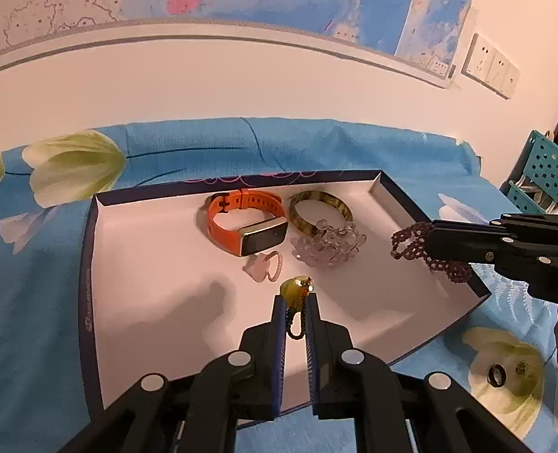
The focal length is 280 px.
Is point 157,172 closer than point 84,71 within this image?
No

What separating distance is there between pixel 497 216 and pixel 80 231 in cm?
55.3

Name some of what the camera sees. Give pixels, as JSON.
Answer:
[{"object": "small pink ring", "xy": [265, 265]}, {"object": "dark purple beaded bracelet", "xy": [412, 240]}, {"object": "mottled green bangle", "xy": [320, 205]}, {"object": "small chain", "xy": [296, 291]}, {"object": "teal perforated basket", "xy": [543, 173]}, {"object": "clear crystal bracelet", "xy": [330, 244]}]

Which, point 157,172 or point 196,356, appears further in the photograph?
point 157,172

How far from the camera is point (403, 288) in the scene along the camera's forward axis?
0.727ft

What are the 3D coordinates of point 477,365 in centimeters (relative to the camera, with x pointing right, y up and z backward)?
(16.3, -11.6, -17.1)

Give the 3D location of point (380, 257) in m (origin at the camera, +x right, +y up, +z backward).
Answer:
(0.091, -0.028, -0.244)

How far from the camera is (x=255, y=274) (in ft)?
0.66

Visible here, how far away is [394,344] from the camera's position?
18.0cm

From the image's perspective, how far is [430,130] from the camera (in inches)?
17.50

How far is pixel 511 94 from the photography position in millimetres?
453

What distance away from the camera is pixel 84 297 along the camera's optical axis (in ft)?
0.44

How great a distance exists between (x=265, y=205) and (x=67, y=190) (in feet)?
0.72

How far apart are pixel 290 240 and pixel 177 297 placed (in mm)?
104

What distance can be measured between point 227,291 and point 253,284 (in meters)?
0.02

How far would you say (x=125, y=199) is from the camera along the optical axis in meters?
0.21

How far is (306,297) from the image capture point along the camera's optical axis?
120mm

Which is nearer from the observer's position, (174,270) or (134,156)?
(174,270)
